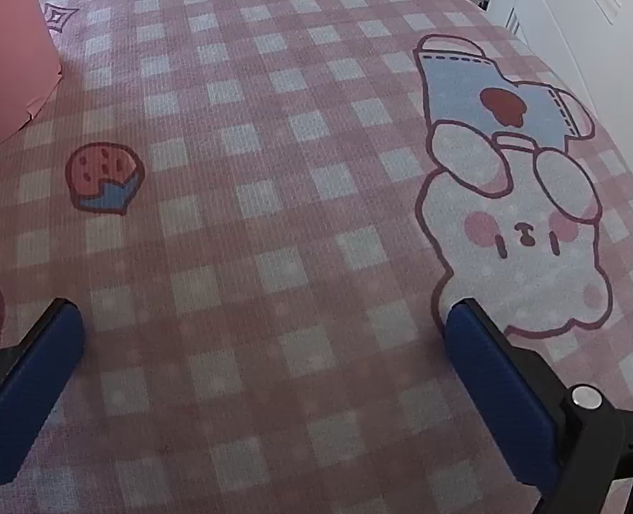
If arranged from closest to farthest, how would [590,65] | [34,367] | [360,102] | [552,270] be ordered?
1. [34,367]
2. [552,270]
3. [360,102]
4. [590,65]

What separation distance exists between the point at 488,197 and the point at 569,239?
0.110ft

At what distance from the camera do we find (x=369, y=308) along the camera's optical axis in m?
0.119

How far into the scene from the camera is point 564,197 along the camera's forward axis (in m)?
0.142

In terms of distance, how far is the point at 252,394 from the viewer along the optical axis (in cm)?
10.6

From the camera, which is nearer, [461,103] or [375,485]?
[375,485]

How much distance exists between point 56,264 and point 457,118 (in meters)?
0.144

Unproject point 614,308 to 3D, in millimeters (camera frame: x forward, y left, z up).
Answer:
(125, -100, -22)

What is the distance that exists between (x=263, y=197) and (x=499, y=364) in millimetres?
81

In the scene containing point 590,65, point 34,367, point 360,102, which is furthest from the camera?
point 590,65

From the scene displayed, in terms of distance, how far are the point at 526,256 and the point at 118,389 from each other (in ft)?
0.404

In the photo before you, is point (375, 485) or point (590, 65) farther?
point (590, 65)

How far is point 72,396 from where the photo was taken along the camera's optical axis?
9.9 centimetres

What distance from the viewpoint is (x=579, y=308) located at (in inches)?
4.87

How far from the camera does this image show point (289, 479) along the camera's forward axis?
0.097m

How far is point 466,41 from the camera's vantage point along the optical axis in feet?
0.581

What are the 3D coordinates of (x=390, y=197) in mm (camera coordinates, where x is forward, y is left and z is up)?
(136, -23, 18)

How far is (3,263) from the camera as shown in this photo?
0.112 meters

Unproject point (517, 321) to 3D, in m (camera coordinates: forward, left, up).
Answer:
(0.121, -0.059, -0.020)

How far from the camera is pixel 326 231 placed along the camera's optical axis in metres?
0.128

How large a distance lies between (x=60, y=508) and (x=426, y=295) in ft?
0.367

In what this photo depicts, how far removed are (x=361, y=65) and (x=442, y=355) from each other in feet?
0.369
